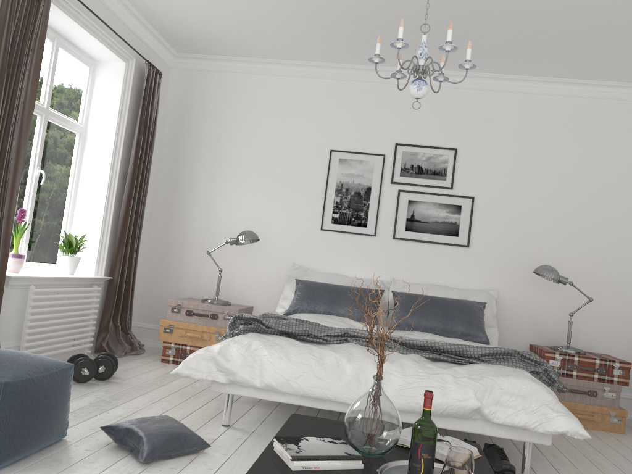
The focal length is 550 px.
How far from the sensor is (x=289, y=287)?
16.6 ft

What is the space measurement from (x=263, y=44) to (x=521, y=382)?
380 centimetres

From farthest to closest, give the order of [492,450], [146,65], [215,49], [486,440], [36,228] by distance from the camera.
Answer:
[215,49]
[146,65]
[36,228]
[486,440]
[492,450]

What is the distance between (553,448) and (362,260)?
2.37 meters

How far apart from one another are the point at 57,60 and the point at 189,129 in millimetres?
1507

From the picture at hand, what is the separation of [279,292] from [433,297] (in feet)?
5.03

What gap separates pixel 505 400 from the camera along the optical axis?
2.85 metres

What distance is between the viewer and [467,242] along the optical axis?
520cm

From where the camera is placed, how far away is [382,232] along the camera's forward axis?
5.32 m

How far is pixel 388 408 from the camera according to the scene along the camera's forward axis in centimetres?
196

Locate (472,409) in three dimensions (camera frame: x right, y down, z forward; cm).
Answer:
(80, 89, 281)

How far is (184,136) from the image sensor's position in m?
5.69

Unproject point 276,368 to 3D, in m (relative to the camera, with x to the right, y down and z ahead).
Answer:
(-0.22, 0.72, 3.01)

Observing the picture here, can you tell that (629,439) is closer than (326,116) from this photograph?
Yes

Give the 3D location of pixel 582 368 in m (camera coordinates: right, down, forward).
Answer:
(2.09, 1.03, 4.28)

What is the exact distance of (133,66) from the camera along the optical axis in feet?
16.4

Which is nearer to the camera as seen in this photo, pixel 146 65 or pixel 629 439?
pixel 629 439

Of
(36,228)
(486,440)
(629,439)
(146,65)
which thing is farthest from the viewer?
(146,65)

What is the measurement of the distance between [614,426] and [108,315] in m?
4.27

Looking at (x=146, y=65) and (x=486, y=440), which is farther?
(x=146, y=65)

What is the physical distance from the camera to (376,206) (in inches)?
210

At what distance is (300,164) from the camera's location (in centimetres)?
549

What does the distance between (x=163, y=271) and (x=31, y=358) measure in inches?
123
